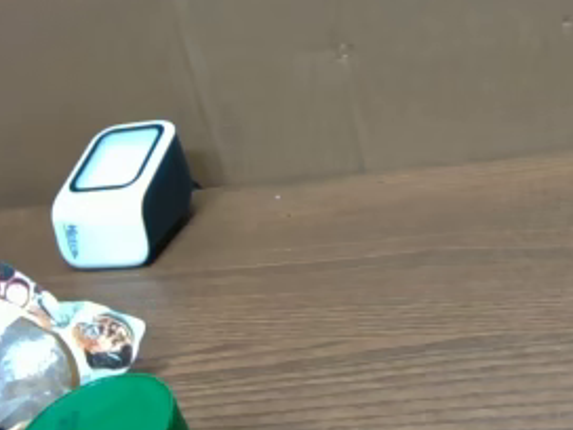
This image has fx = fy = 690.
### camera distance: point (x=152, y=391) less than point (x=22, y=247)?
Yes

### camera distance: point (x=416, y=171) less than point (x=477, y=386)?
No

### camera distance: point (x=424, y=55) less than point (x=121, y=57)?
Yes

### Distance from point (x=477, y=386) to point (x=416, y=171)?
0.299 meters

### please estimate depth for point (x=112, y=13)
0.664 meters

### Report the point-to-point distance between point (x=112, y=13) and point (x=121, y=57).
0.043 meters

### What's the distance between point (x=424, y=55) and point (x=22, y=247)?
0.432 meters

